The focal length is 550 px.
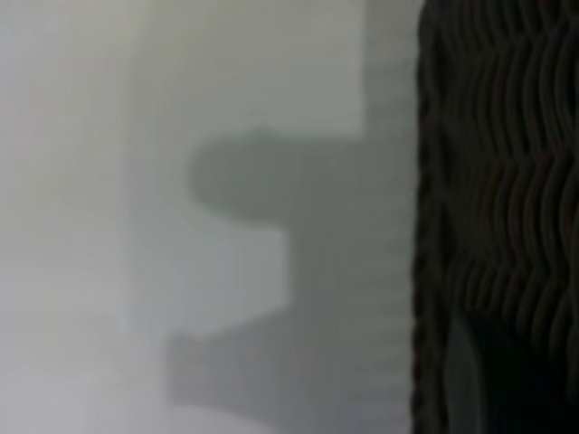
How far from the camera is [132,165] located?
0.23 meters

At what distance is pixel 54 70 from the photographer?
9.11 inches

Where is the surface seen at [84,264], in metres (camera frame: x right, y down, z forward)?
(-0.086, 0.017, 0.229)

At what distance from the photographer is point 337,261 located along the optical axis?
22.7 centimetres

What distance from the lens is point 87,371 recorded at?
0.23 m

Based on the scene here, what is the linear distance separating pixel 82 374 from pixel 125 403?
2.1 centimetres

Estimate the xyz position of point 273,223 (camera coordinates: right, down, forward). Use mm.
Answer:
(-9, 0, 228)

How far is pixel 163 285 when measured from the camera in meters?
0.23

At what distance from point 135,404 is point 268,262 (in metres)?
0.08

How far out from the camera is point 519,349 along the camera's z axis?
0.11m

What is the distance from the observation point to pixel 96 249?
0.23m

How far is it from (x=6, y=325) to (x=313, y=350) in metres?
0.13

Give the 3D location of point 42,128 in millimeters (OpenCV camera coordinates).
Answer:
(-104, -39, 230)

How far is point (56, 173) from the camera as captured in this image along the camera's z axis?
0.754 feet

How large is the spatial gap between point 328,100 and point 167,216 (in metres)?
0.08

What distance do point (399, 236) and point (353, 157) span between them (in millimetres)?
38

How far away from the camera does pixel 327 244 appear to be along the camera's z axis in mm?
227

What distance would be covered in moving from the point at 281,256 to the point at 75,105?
106 mm
